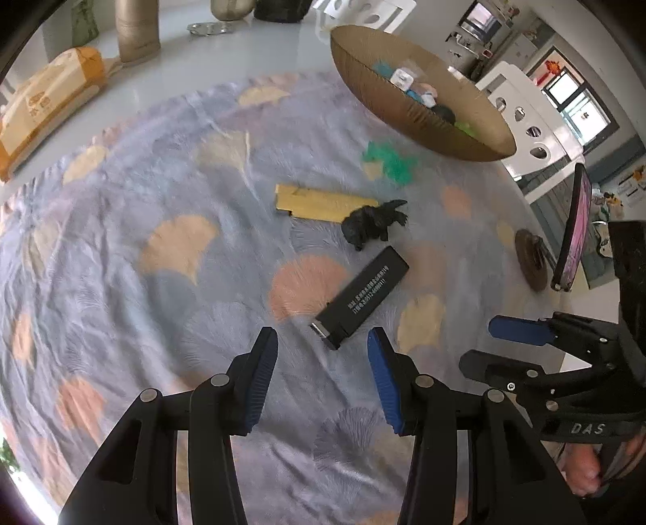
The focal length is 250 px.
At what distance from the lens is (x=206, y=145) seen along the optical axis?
170 millimetres

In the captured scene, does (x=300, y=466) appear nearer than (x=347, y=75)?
Yes

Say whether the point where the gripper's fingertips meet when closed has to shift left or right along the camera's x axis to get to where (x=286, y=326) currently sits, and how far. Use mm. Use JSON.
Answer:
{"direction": "left", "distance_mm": 20}

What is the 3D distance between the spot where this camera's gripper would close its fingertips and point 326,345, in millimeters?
18

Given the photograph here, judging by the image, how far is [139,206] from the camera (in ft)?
0.46

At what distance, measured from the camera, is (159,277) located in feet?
0.43

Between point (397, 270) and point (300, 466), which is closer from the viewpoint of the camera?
point (300, 466)

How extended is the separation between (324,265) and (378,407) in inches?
4.10

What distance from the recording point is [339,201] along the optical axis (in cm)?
17.3

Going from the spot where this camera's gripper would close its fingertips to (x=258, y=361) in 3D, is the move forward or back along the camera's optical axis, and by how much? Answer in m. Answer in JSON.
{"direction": "back", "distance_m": 0.042}

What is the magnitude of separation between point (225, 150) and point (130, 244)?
0.338 feet

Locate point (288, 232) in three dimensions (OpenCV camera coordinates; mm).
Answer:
(-22, -25, 167)

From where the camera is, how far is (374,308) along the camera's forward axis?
15.7cm

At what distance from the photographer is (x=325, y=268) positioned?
0.17 metres

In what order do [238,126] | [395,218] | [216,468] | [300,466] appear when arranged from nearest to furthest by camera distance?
[216,468]
[300,466]
[395,218]
[238,126]

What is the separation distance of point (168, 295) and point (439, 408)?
0.489 feet

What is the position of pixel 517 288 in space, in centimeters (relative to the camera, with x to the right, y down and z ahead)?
(23.0, 2.1, 22.4)

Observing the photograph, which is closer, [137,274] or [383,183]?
[137,274]

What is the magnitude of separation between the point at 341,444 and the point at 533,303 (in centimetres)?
28.4

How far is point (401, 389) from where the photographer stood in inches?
2.86

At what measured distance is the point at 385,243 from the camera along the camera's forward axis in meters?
0.19

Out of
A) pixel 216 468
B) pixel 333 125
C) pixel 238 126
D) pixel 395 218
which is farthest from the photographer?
pixel 333 125

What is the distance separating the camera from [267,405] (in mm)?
128

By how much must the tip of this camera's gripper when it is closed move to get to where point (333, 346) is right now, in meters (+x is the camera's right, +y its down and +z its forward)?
(0.008, 0.010, 0.010)

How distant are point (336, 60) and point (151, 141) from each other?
0.631 ft

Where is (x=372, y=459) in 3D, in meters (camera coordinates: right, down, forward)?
(0.035, 0.129, 0.130)

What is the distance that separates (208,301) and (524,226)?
40.4 cm
